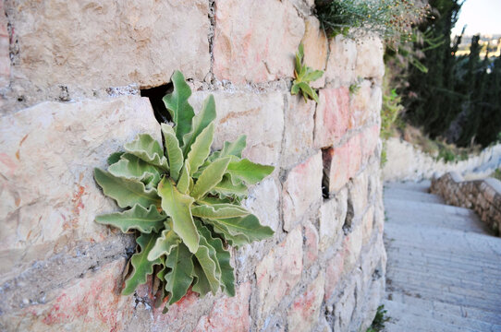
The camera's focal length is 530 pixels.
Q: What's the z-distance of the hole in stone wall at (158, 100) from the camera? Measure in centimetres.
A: 92.0 centimetres
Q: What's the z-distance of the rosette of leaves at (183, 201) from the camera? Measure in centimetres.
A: 82.9 centimetres
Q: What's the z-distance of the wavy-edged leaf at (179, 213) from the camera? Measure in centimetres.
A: 81.7 centimetres
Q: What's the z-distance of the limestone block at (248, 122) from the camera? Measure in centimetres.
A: 106.6 centimetres
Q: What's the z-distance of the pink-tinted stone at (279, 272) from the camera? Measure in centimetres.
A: 122.5 centimetres
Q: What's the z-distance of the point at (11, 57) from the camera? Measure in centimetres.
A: 67.0 centimetres
